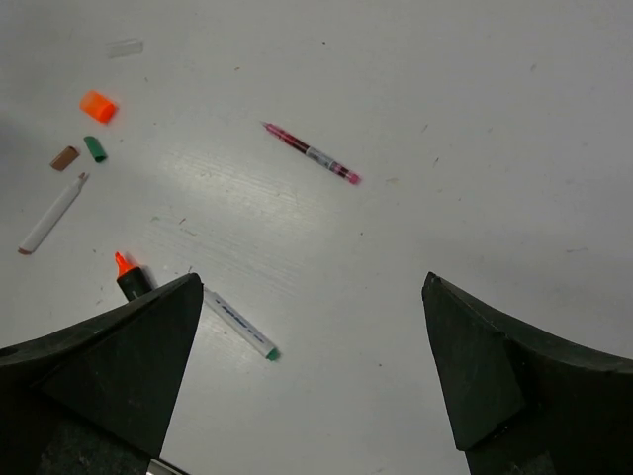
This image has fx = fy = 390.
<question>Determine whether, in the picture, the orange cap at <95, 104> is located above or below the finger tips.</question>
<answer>Above.</answer>
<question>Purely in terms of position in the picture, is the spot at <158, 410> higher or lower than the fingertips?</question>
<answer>Lower.</answer>
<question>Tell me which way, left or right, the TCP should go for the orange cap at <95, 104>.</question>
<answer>left</answer>
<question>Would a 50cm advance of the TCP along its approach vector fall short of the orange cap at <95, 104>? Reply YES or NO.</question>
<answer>NO.</answer>
